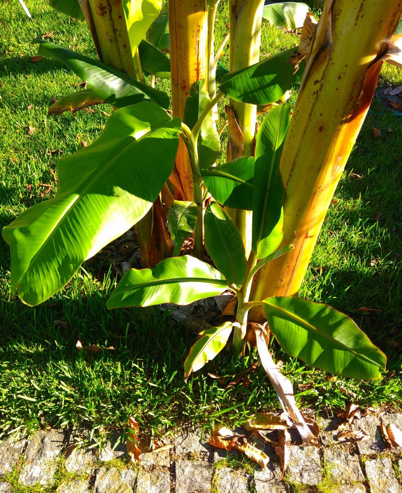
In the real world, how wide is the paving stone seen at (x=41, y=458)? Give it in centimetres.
About 8.1 centimetres across.
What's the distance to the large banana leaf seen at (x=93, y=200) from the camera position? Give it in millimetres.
1034 millimetres, roughly.
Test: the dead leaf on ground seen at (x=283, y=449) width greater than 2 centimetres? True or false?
True
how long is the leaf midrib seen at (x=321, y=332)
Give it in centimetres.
I'd put the leaf midrib seen at (x=321, y=332) at 28.9 centimetres.
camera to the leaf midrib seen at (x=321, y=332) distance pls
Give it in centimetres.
The leaf midrib seen at (x=321, y=332) sits about 121.3 centimetres away.
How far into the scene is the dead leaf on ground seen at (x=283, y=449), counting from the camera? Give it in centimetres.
It's 135.1 centimetres away.
